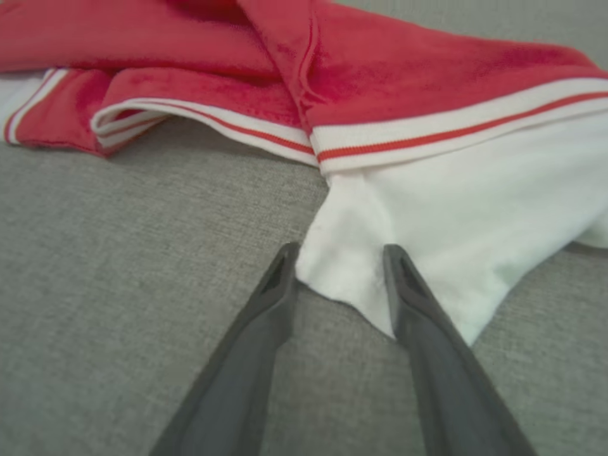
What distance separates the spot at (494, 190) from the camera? 0.091 m
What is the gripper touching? White fabric
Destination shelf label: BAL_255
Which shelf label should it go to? It should go to the shelf labelled BAL_255.
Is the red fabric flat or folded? Folded and wrinkled
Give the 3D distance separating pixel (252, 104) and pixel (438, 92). 0.073 m
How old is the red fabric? I can't tell its age from the photo.
